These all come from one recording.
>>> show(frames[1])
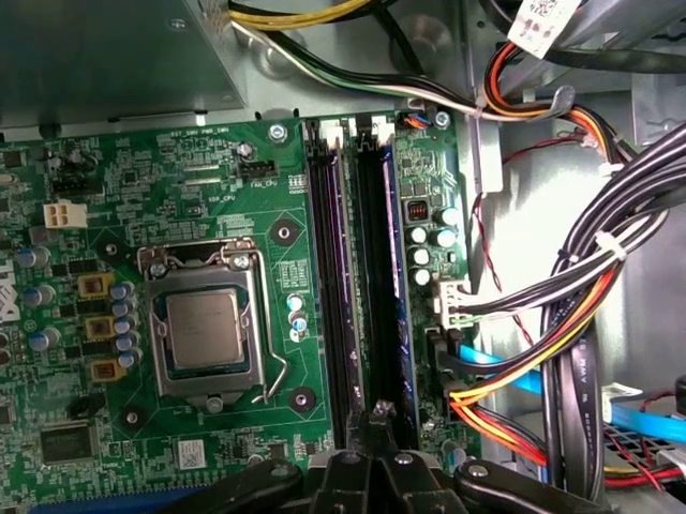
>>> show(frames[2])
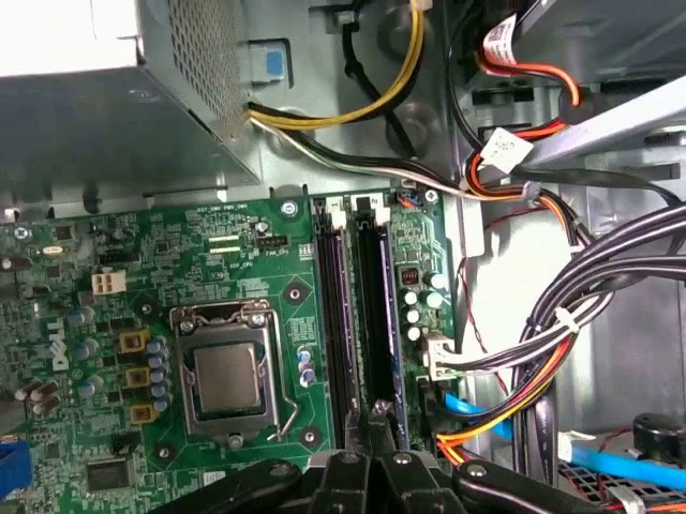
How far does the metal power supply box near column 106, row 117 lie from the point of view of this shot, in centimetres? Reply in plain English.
From the viewpoint of this photo, the metal power supply box near column 106, row 117 is 9.7 cm away.
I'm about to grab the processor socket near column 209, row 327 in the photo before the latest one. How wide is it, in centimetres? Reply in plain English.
From the image, the width of the processor socket near column 209, row 327 in the photo before the latest one is estimated at 3.0 cm.
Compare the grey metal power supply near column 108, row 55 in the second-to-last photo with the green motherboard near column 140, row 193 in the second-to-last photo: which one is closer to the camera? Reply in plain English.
Of the grey metal power supply near column 108, row 55 in the second-to-last photo and the green motherboard near column 140, row 193 in the second-to-last photo, the lower depth value goes to the grey metal power supply.
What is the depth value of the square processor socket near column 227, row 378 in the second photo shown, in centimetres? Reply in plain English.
From where the picture was taken, the square processor socket near column 227, row 378 in the second photo shown is about 21.1 cm away.
